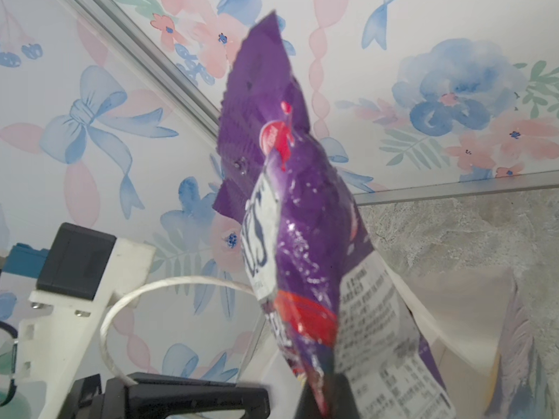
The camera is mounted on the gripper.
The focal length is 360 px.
The camera's distance to pixel (62, 214) comes out to 520 mm.
Taking depth into account, pixel (310, 245) and pixel (224, 31) are 501 mm apart.
Between pixel (310, 245) and pixel (124, 415), the one that comes first in depth is pixel (310, 245).
